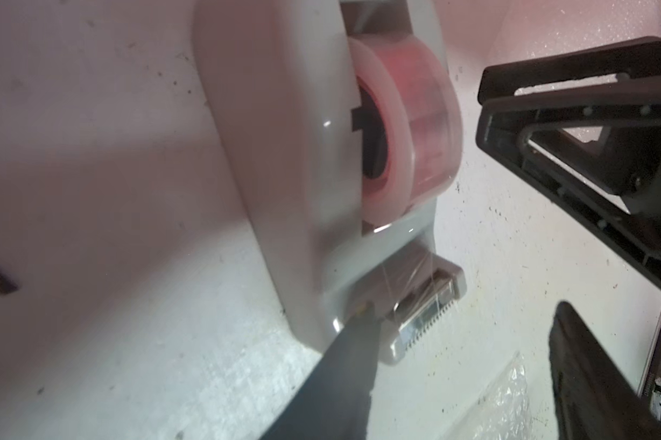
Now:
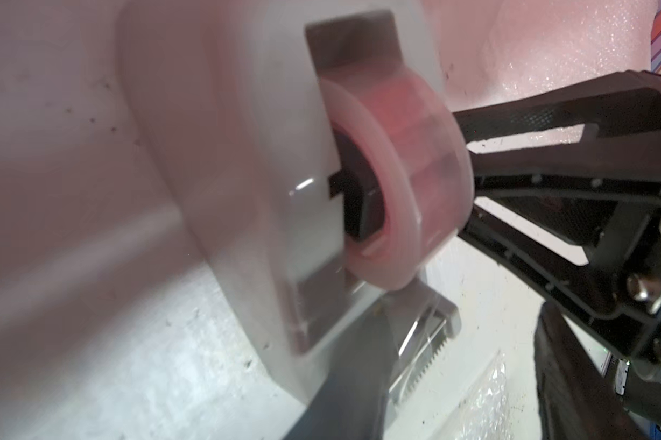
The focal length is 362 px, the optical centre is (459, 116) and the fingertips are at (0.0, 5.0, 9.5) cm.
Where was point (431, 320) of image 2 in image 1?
[438, 281]
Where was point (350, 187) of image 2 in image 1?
[368, 127]
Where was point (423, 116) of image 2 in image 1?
[427, 78]
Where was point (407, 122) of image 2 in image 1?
[413, 79]
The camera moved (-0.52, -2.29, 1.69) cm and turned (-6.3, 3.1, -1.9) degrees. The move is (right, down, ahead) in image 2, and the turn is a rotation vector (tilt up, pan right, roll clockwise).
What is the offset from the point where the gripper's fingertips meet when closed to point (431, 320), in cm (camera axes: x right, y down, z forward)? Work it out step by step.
In image 1: (438, 281)
Lens distortion: small
Without the rotation = (438, 281) rotated by (6.3, -3.1, 1.9) degrees = (415, 235)
Shift in y = 235 − 320 = -85 px
Pixels from centre = 235 − 116 = 119 px
Depth = (focal length × move down − pixels from centre × move ahead) / shift = (362 × (-2.29) − 119 × 1.69) / (-85) = (-828.98 − 201.11) / (-85) = -1030.09 / (-85) = 12.1 cm
Right of the camera ≈ -0.9 cm
Down from the camera ≈ 6.4 cm
Offset = (right, down, depth) − fingertips = (-0.9, 6.4, 12.1) − (0.0, 5.0, 9.5) = (-0.9, 1.4, 2.6) cm
Would closing now pinch that exact spot? no
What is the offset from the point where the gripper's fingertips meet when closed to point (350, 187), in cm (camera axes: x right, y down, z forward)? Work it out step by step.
In image 1: (368, 127)
Lens distortion: small
Without the rotation = (368, 127) rotated by (6.3, -3.1, 1.9) degrees = (347, 84)
Shift in y = 84 − 187 = -103 px
Pixels from centre = 84 − 116 = -32 px
Depth = (focal length × move down − pixels from centre × move ahead) / shift = (362 × (-2.29) − (-32) × 1.69) / (-103) = (-828.98 − (-54.08)) / (-103) = -774.9 / (-103) = 7.5 cm
Right of the camera = (x − centre x) × depth / focal length = (350 − 459) × 7.5 / 362 = -2.3 cm
Down from the camera = (y − centre y) × depth / focal length = (187 − 116) × 7.5 / 362 = 1.5 cm
Offset = (right, down, depth) − fingertips = (-2.3, 1.5, 7.5) − (0.0, 5.0, 9.5) = (-2.3, -3.5, -2.0) cm
Would closing now pinch that exact spot? no
